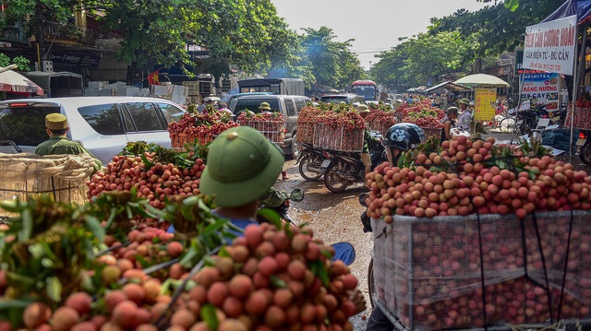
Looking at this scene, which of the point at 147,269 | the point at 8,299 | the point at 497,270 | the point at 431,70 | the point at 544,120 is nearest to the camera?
the point at 8,299

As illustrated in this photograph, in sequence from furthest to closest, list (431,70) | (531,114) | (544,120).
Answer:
(431,70), (531,114), (544,120)

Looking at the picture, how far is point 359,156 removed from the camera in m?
10.5

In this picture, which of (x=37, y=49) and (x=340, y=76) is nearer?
(x=37, y=49)

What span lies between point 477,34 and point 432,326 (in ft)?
57.1

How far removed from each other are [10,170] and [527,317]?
13.8 ft

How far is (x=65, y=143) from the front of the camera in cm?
567

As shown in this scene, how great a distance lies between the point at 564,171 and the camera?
3.21m

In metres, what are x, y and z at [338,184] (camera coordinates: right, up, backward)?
(0.87, -0.39, -10.49)

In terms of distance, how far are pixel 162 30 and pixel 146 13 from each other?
0.88m

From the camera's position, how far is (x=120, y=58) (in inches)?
742

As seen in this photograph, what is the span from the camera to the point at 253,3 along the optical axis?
2695cm

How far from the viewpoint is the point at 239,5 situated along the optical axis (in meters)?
23.5

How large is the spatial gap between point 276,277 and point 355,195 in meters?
8.48

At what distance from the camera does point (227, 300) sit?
5.27ft

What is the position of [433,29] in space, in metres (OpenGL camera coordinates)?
(4.90, 4.82, -18.47)

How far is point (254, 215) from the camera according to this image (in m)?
2.59

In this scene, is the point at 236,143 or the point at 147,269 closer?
the point at 147,269

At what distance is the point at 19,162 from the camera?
14.9 ft

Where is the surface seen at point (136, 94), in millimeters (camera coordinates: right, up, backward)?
(-6534, 2917, -21328)

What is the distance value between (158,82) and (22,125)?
1685 cm

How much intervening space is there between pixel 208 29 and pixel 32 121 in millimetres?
15791

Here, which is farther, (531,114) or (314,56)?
(314,56)
